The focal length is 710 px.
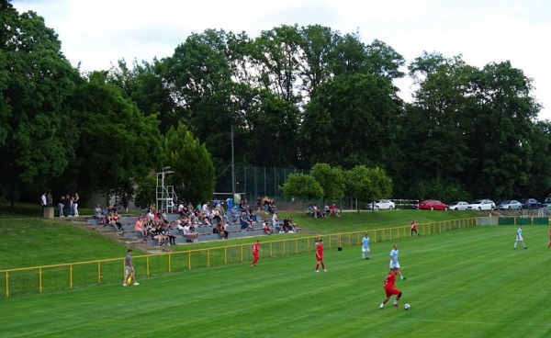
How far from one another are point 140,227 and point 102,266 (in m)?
13.3

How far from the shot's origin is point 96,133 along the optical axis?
5697cm

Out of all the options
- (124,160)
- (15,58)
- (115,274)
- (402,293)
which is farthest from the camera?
(124,160)

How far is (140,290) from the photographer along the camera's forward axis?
32.4 m

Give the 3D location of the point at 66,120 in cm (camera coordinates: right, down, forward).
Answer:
(-1588, -366, 5428)

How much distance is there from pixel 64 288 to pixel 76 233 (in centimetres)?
1432

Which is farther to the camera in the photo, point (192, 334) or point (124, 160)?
point (124, 160)

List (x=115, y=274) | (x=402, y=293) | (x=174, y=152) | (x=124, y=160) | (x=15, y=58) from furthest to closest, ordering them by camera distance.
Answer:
(x=174, y=152)
(x=124, y=160)
(x=15, y=58)
(x=115, y=274)
(x=402, y=293)

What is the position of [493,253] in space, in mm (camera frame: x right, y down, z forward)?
(14580, 5617, 47750)

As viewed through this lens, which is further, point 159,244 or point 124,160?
point 124,160

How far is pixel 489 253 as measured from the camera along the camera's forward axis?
4700cm

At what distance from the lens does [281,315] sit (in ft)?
80.3

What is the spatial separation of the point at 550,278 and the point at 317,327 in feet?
51.7

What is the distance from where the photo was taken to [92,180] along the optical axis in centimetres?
5812

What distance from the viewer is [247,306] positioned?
2667 cm

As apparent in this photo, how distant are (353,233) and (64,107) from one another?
82.9 ft

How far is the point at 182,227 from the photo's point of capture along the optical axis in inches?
2051

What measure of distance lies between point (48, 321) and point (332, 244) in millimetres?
34700

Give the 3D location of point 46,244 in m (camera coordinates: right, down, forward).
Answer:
(-14.01, 4.63, 43.69)

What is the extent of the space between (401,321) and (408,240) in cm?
4178

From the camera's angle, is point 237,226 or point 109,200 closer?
point 237,226

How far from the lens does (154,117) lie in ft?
218

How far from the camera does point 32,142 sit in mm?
48781
